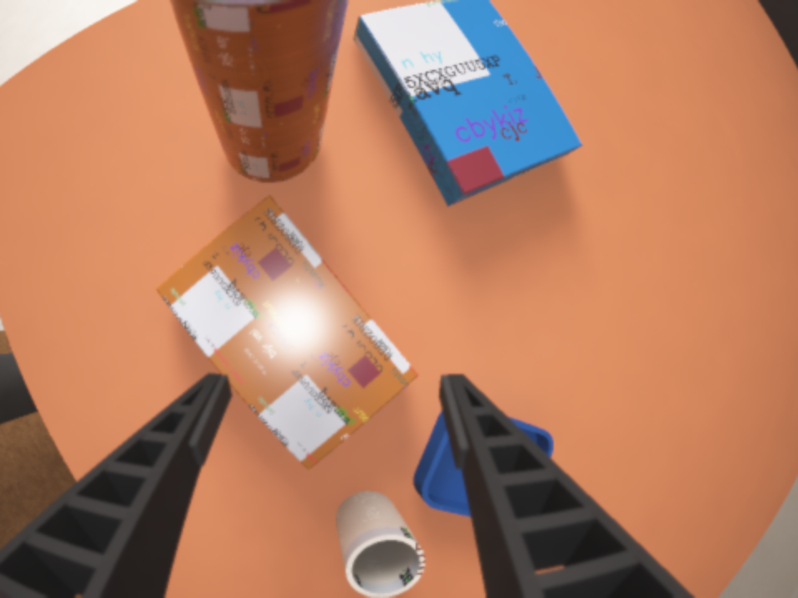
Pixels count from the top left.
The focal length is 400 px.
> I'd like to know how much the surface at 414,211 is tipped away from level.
About 0 deg
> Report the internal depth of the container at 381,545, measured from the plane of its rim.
About 0.047 m
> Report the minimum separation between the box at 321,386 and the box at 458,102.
About 0.075 m
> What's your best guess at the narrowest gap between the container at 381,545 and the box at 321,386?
About 0.032 m
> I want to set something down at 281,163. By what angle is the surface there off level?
About 90 deg
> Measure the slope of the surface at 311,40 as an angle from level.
About 90 deg
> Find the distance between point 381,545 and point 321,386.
About 0.098 m
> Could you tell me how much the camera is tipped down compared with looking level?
About 75 deg
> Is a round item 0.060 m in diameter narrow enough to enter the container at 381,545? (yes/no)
No
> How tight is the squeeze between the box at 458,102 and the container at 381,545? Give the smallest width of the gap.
About 0.159 m
